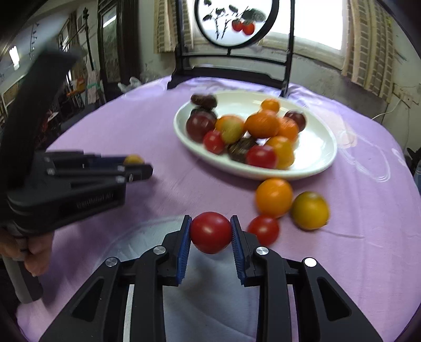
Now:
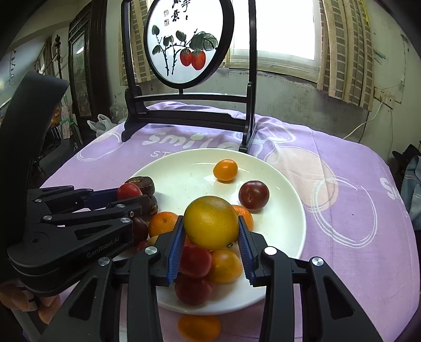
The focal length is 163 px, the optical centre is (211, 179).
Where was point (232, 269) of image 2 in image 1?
[290, 151]
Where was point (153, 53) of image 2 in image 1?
[204, 20]
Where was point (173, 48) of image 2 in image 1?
[224, 17]
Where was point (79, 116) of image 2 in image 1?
[106, 82]
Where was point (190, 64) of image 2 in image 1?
[240, 31]
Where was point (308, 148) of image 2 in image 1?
[332, 111]
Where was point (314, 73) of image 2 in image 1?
[339, 61]
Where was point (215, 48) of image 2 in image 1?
[264, 21]
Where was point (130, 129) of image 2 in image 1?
[175, 80]
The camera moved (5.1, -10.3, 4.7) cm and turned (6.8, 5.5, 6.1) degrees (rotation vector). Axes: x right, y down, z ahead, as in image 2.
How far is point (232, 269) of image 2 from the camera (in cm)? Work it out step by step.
Same point in image 1: (290, 151)
Lens distortion: too large to triangulate
Depth by eye ≈ 13.2 cm
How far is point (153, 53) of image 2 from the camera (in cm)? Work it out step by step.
Same point in image 1: (204, 20)
Lens distortion: too large to triangulate
Depth by eye ≈ 32.3 cm
